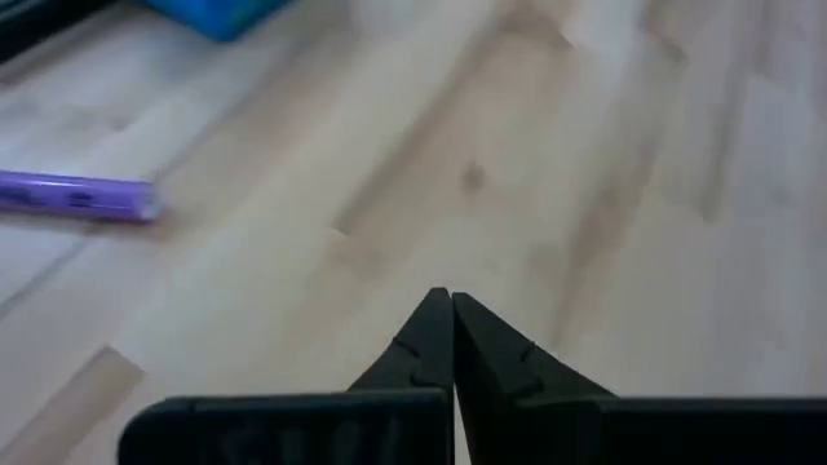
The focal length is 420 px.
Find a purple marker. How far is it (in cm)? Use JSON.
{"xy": [105, 199], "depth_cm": 18.1}
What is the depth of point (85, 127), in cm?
21.2
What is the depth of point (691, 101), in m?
0.272
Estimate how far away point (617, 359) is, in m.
0.175
